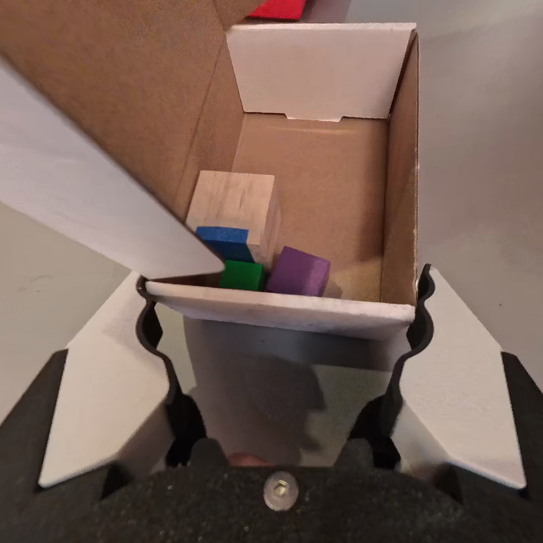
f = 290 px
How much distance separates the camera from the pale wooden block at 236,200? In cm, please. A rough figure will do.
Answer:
14 centimetres, roughly.
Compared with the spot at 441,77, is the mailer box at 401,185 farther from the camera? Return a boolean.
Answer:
False
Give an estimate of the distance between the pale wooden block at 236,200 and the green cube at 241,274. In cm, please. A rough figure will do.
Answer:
Roughly 4 centimetres.
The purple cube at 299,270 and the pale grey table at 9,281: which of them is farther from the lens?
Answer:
It's the pale grey table.
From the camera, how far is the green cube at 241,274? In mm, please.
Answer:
That's 142 millimetres.
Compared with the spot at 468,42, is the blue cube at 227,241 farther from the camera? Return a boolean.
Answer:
False
